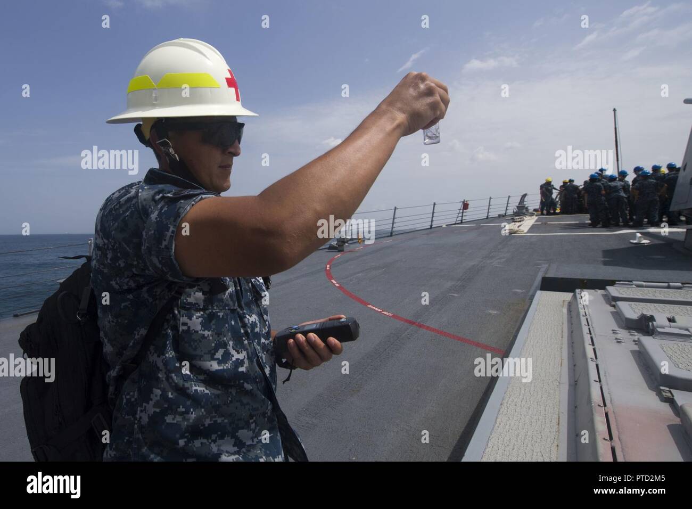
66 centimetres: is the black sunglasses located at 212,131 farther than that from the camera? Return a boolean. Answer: True
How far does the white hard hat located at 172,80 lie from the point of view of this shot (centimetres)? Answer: 104.7 centimetres.
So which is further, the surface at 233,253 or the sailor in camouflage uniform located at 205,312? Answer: The sailor in camouflage uniform located at 205,312.
